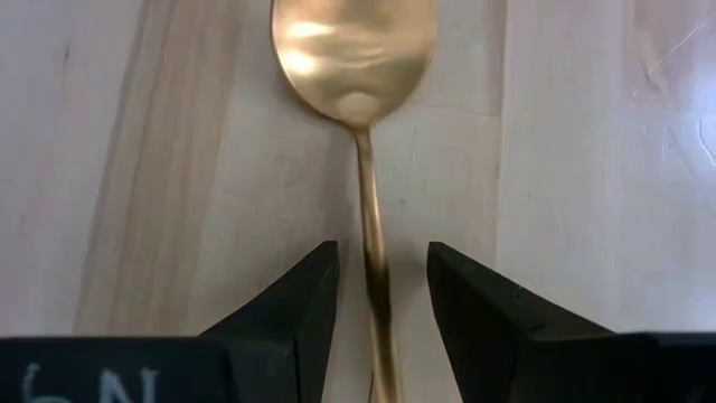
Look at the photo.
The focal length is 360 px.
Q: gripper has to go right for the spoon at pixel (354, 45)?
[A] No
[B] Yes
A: A
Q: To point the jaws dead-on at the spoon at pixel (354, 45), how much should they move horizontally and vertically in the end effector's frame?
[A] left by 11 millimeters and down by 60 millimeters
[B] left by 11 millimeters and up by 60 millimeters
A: B
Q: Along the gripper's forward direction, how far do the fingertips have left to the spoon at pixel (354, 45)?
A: 17 millimeters.
